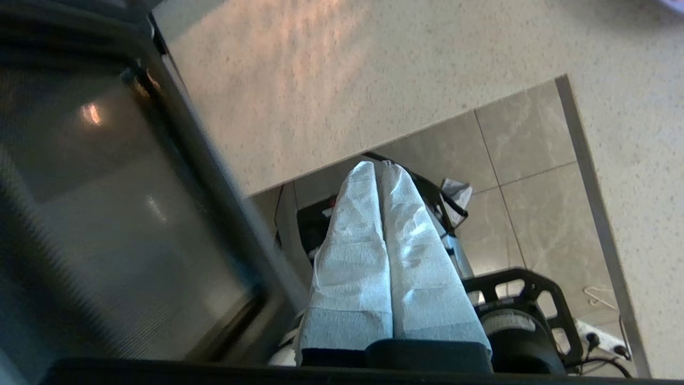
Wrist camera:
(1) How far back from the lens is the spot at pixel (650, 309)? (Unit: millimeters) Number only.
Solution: 364
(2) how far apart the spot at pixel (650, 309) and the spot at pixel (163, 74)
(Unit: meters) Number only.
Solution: 0.597
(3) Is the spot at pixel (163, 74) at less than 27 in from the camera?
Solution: Yes.
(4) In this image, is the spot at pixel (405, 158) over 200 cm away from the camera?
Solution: No.
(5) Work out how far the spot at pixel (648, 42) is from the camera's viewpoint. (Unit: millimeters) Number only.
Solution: 300
